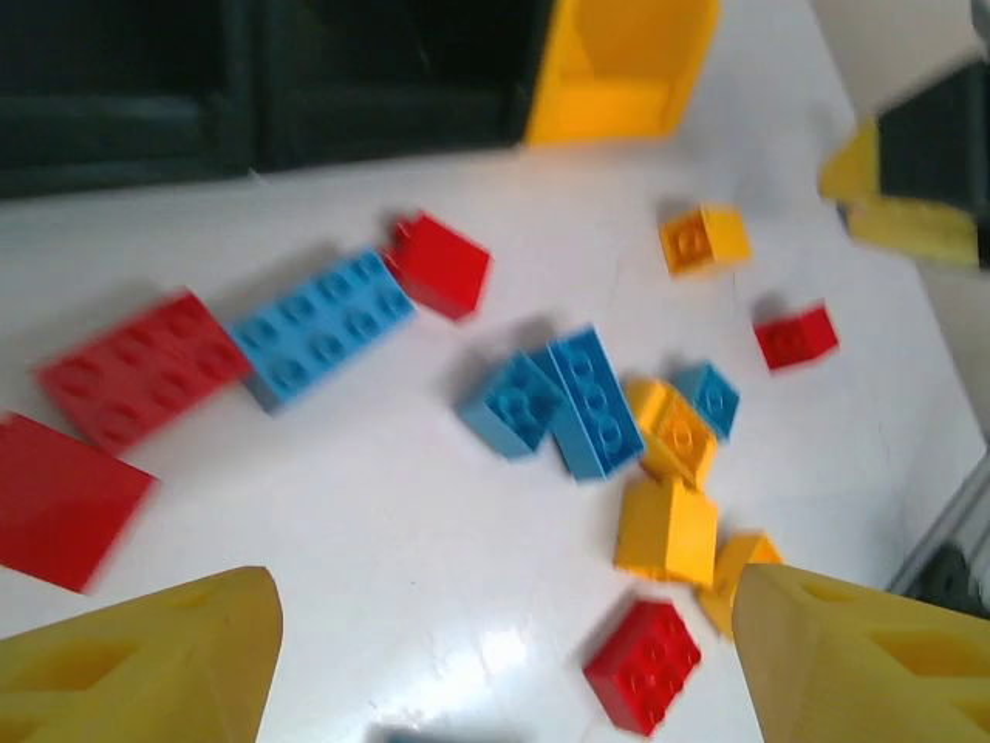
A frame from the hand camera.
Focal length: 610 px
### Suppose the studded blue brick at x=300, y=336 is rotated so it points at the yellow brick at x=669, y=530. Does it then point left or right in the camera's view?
right

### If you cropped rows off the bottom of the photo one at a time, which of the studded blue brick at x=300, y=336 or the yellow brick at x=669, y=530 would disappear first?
the yellow brick

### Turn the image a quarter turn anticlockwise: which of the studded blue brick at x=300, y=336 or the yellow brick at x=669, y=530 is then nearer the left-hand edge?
the studded blue brick

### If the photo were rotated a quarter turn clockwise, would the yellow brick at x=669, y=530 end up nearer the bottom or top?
bottom

